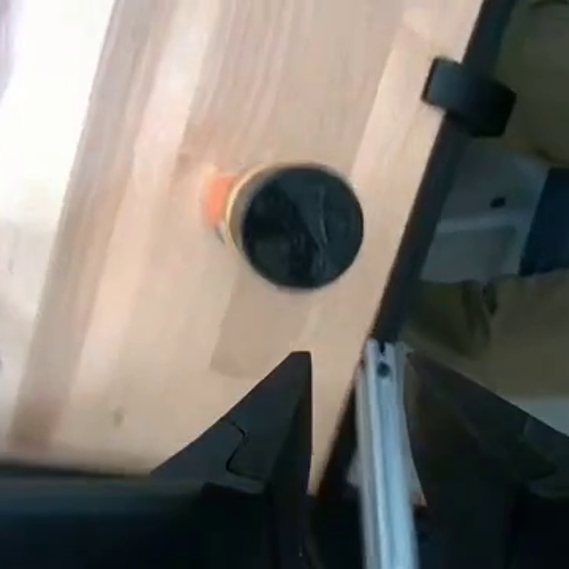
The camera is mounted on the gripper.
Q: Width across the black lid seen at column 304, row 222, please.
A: 0.042 m
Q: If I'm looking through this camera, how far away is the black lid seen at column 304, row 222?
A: 0.172 m
